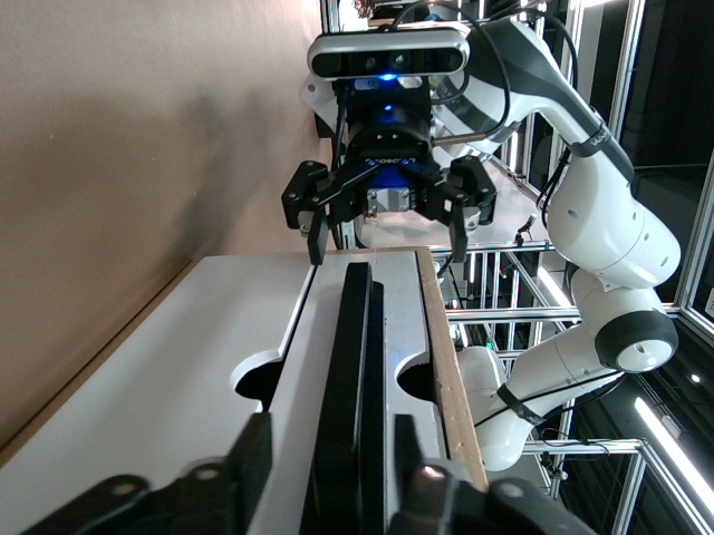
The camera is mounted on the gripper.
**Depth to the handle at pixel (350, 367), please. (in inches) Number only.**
6.9

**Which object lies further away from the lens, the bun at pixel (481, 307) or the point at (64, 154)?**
Not found

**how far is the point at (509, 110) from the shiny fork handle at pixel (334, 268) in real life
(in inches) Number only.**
No shiny fork handle in view

